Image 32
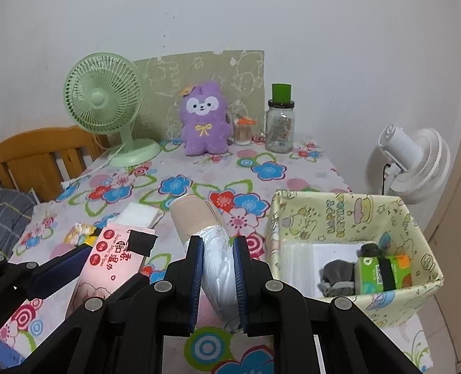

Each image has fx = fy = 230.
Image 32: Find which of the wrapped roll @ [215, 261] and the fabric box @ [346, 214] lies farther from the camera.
fabric box
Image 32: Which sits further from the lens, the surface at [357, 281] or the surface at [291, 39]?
surface at [291, 39]
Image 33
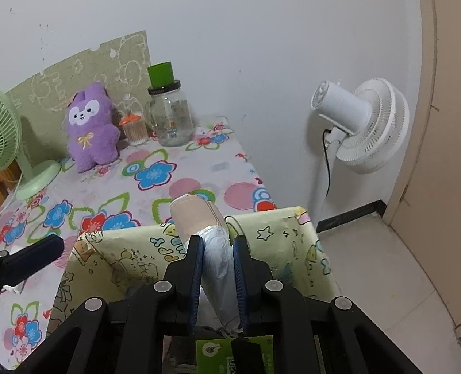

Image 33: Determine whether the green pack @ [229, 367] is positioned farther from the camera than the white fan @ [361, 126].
No
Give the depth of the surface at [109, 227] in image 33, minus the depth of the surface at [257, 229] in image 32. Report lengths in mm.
-57
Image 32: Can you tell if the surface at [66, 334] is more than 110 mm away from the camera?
No
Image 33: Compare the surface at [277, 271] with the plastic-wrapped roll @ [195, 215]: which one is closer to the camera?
plastic-wrapped roll @ [195, 215]
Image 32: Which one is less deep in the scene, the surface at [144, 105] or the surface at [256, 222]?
surface at [256, 222]
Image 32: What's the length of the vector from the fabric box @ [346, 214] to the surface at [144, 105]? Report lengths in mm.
676
